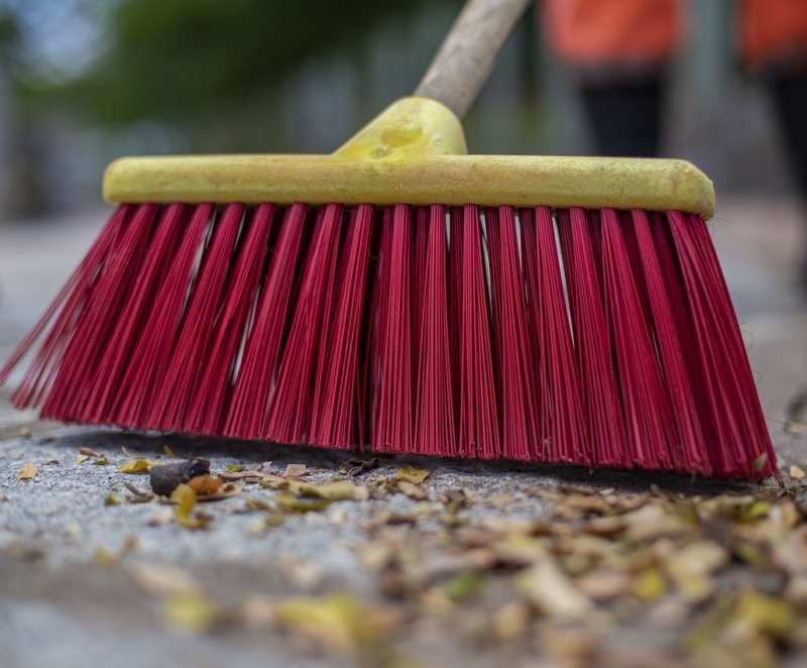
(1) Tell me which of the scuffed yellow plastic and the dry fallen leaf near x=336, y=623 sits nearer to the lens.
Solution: the dry fallen leaf
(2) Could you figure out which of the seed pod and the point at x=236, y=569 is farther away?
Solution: the seed pod
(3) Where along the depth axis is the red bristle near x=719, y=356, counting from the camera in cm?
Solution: 59.6 cm
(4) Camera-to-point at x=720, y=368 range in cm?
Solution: 59.3 cm
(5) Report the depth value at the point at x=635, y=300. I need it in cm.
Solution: 60.9 cm
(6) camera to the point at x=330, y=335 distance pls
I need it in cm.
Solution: 64.4 cm
